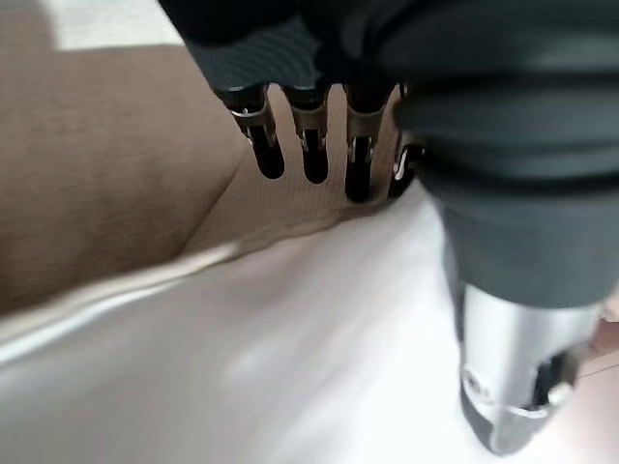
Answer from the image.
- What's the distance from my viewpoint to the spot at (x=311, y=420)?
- 10.9 cm.
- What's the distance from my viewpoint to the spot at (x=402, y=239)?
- 11.6 cm.
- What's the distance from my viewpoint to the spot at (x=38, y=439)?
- 10.8 cm.
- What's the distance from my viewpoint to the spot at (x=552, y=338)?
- 7.6 cm.
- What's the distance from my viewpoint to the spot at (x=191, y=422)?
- 11.5 cm.
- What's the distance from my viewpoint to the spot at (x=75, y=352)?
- 12.2 cm.
